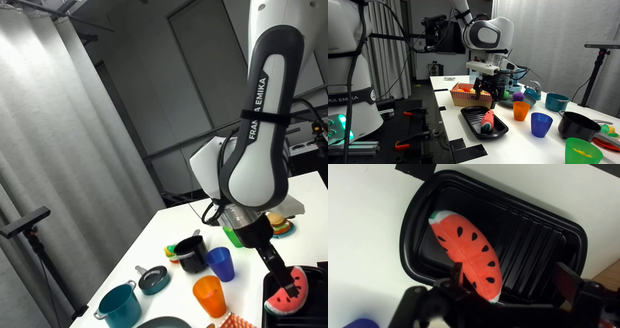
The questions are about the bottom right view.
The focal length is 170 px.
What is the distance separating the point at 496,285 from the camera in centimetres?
21.3

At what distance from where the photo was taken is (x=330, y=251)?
0.241 m

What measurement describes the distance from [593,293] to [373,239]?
263mm

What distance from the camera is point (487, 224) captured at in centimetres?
24.6

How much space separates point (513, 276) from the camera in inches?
10.37

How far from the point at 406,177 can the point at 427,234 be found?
82 millimetres

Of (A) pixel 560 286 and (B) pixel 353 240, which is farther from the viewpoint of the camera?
(B) pixel 353 240

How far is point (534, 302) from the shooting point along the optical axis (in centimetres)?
26.9

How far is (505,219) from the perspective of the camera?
0.809ft

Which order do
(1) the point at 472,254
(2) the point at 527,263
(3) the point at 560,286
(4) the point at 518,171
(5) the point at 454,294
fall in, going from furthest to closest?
1. (2) the point at 527,263
2. (4) the point at 518,171
3. (1) the point at 472,254
4. (3) the point at 560,286
5. (5) the point at 454,294

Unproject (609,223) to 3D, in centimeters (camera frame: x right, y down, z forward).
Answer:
(21.1, -3.6, 26.2)

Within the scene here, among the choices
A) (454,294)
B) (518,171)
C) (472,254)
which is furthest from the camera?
(518,171)

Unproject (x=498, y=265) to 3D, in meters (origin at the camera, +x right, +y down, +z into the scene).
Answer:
(0.031, 0.025, 0.220)

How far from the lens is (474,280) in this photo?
21.5cm

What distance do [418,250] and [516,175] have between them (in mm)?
179

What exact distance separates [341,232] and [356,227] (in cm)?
2.2

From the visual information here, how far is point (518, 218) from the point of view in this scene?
24.7cm

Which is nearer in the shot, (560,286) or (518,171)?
(560,286)

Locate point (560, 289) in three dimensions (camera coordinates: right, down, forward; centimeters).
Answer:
(7.4, 3.7, 14.4)

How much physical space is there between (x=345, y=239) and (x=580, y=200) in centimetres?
35.0

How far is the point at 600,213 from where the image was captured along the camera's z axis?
258 millimetres

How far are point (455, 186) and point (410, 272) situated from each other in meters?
0.132

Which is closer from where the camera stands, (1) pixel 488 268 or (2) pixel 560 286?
(2) pixel 560 286
